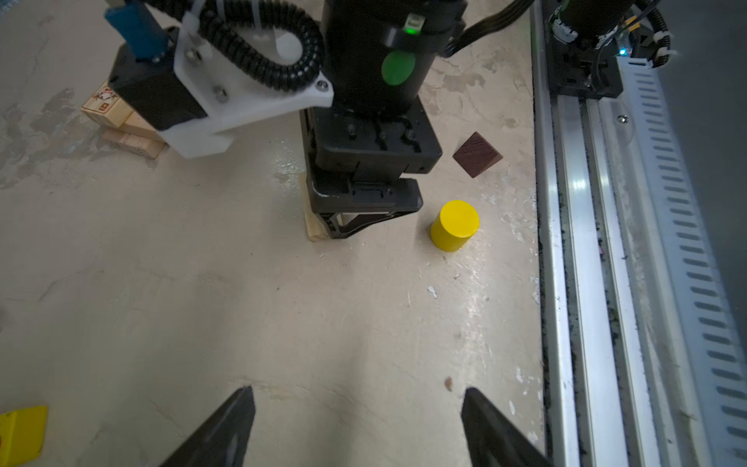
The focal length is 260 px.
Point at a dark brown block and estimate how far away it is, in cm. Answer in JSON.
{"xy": [476, 154], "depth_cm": 24.6}
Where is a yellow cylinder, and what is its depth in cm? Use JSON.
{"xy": [455, 224], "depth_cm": 19.8}
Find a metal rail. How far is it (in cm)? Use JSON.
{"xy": [586, 243], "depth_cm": 22.4}
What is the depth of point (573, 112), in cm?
27.9
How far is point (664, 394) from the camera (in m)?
0.178
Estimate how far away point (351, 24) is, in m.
0.104
